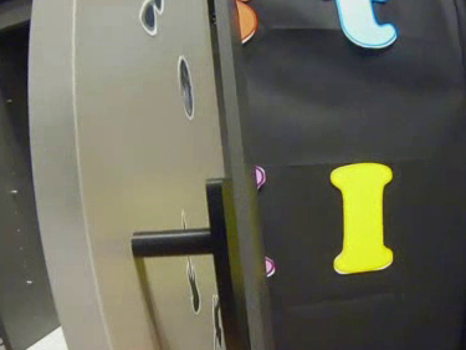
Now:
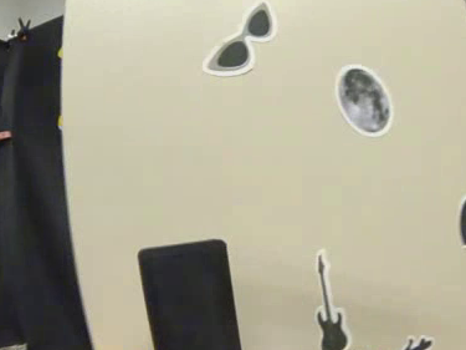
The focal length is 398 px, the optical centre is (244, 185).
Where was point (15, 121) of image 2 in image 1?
out of view
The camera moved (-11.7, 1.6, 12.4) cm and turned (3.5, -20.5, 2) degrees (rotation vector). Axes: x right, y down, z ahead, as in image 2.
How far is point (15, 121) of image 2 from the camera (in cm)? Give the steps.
Same point in image 1: out of view, so can't triangulate
Estimated depth ≈ 93.1 cm
